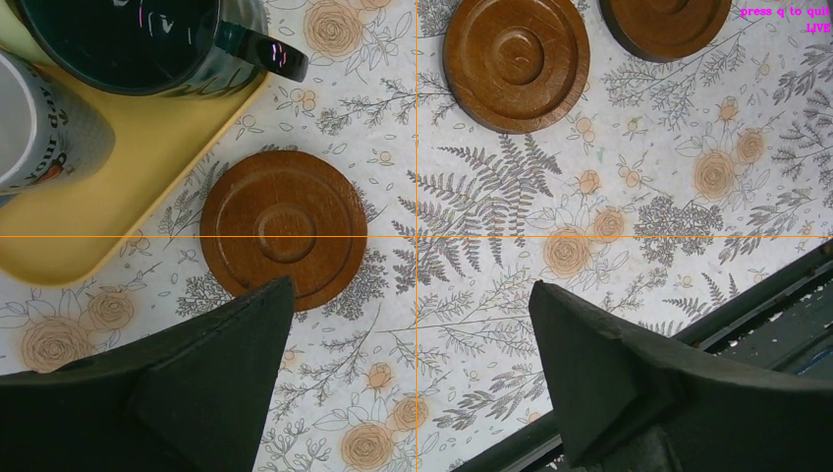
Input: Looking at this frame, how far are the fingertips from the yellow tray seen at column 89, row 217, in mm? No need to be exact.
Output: 244
